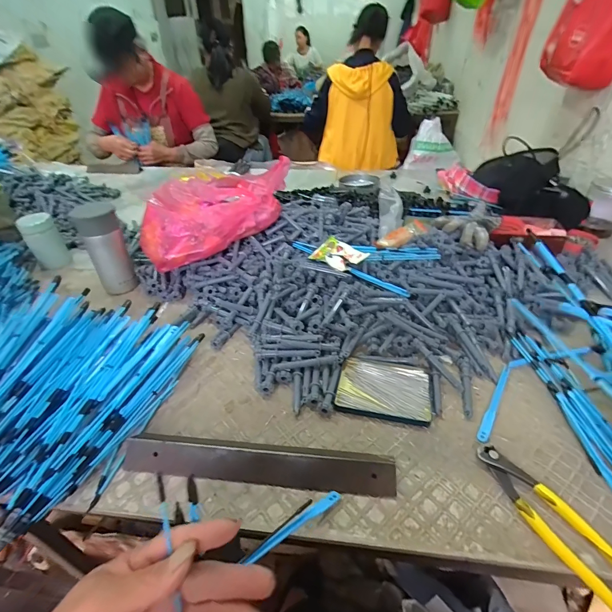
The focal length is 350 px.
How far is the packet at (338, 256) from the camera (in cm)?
66.3
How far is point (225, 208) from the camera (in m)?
0.682
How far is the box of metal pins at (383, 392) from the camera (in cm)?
50.0
